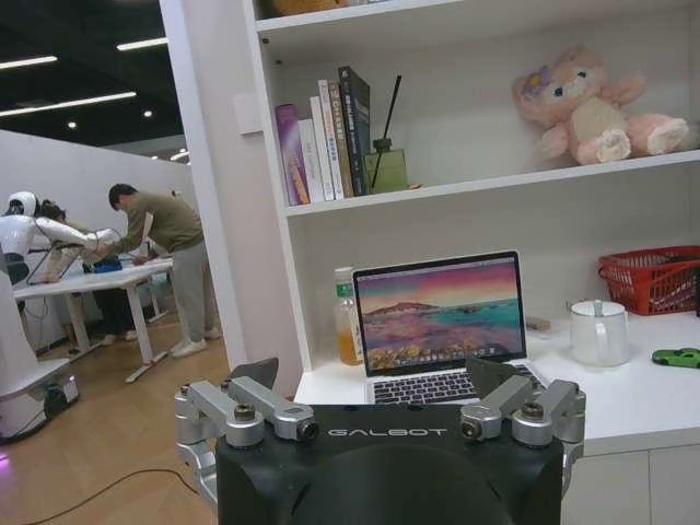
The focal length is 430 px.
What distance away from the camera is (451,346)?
790mm

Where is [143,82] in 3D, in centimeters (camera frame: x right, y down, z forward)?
(-253.0, -226.8, 520.6)

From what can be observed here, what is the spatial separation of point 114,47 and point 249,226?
18.437 feet

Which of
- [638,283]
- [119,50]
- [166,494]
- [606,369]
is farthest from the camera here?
[119,50]

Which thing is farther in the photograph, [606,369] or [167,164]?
[167,164]

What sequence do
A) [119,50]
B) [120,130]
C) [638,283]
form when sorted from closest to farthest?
1. [638,283]
2. [119,50]
3. [120,130]

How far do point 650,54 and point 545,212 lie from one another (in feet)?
1.414

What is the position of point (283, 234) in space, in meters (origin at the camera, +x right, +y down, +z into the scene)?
(-0.133, -0.067, 0.850)

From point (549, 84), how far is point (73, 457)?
261.1 cm

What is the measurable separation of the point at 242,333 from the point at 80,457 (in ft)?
5.533

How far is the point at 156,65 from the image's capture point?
18.066 ft

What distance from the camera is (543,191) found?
1.063 metres

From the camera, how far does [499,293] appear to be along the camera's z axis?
77.4 cm

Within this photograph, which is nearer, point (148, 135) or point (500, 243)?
point (500, 243)

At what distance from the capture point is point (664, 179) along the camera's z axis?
3.453 feet

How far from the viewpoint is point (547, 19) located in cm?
92.3

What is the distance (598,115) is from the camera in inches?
36.36

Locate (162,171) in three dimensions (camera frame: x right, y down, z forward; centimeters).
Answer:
(-251.7, -129.8, 570.7)

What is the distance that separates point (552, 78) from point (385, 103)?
375 mm

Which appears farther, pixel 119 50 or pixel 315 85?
pixel 119 50

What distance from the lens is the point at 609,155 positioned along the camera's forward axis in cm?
86.1

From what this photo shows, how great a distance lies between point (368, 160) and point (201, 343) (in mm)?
3086

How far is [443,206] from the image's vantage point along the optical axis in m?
1.073
